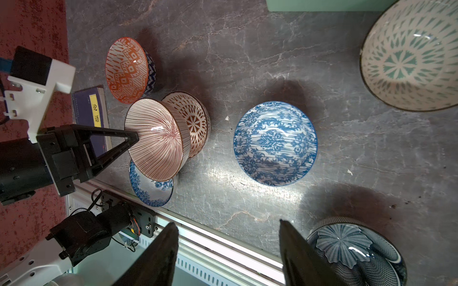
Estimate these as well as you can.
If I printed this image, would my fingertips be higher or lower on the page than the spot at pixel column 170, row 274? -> higher
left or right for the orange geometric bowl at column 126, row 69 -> left
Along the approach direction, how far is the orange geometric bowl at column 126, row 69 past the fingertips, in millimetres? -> about 323 mm
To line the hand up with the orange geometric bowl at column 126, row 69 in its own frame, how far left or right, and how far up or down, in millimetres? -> 226 mm to the left, 60 mm up
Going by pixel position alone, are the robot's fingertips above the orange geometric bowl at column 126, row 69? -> no
